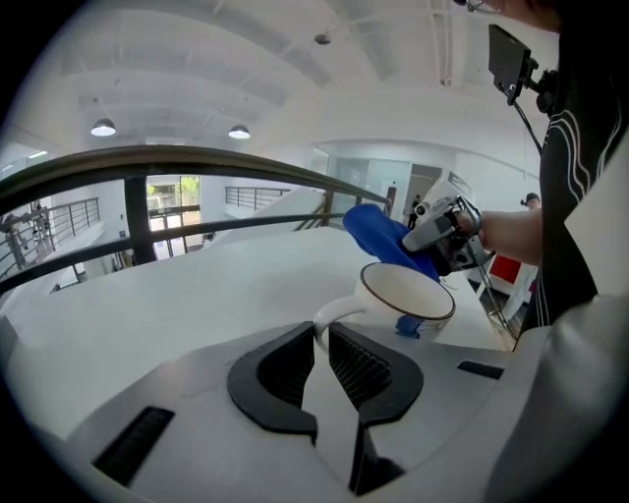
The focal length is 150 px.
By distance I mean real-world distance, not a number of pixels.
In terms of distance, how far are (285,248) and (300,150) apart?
4200 millimetres

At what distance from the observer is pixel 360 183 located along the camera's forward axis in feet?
15.91

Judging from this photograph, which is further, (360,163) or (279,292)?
(360,163)

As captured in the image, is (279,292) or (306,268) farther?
(306,268)

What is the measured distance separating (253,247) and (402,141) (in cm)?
331.8

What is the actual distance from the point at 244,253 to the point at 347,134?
360.5cm

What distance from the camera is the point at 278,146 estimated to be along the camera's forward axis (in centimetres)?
392.3

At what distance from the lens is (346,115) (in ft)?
8.48

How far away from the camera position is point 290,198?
2.62m

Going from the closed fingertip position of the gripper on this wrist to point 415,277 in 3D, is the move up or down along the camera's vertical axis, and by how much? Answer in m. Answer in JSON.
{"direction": "up", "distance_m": 0.027}

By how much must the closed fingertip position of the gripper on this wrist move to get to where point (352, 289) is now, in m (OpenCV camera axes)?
(0.055, 0.021, 0.171)

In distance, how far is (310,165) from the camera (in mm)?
4045

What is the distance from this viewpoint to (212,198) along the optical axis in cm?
595.9

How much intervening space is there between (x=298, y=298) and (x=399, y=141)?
3.39 meters

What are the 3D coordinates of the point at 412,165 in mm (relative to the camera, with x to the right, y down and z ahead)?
(2882, -2680, 3846)

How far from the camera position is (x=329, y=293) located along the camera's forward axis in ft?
0.85

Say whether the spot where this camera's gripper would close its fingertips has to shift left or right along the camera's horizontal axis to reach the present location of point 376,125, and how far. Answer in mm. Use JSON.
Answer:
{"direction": "right", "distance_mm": 1133}

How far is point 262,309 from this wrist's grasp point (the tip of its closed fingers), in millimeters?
130

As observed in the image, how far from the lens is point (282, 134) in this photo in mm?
3666

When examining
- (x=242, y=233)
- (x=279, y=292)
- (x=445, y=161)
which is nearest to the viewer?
(x=279, y=292)

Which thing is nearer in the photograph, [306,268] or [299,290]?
[299,290]

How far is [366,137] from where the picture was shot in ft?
8.39

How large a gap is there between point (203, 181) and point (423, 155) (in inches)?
325.68

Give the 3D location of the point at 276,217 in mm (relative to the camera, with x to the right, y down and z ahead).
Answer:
(-201, -156, 669)

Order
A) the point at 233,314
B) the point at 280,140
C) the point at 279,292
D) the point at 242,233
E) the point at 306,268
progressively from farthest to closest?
the point at 280,140
the point at 242,233
the point at 306,268
the point at 279,292
the point at 233,314

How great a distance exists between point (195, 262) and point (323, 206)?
339.9 cm

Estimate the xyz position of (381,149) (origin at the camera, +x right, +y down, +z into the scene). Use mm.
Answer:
(1890, -3102, 3852)
